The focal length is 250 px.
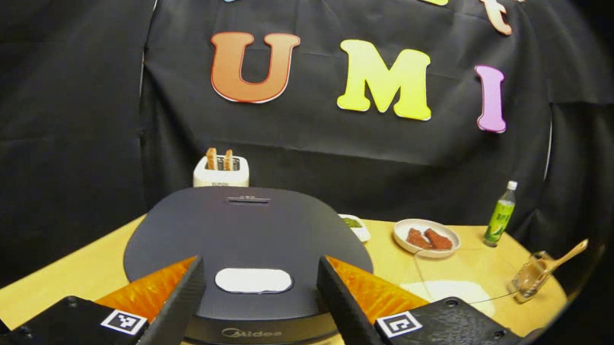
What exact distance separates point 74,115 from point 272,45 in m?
0.693

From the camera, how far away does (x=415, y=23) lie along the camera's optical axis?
2.166 feet

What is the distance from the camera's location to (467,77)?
68.7 cm

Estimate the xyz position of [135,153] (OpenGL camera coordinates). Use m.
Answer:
(-0.632, 0.072, -0.738)

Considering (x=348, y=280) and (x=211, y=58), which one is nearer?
(x=348, y=280)

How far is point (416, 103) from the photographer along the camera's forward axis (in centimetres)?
73.2

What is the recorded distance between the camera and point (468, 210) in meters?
0.789

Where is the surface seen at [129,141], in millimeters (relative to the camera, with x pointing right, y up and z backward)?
(-634, 121, -699)

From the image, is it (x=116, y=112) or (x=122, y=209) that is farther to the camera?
(x=122, y=209)

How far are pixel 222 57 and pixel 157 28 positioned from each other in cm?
34.4

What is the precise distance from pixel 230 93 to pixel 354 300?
2.490ft

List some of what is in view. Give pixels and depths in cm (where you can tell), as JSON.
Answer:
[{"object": "rice cooker", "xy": [246, 242], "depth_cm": 19.4}, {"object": "clear chopstick holder", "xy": [531, 273]}, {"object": "white toaster", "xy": [221, 170]}, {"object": "green bottle", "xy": [499, 213]}, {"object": "wooden spoon", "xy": [571, 254]}]

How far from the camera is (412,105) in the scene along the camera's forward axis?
73.4 cm

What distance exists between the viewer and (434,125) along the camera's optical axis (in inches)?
29.21

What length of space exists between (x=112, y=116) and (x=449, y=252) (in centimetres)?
109.1

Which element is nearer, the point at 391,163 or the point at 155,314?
the point at 155,314

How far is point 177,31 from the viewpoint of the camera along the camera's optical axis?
649mm

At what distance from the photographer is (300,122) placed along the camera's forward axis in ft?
2.432
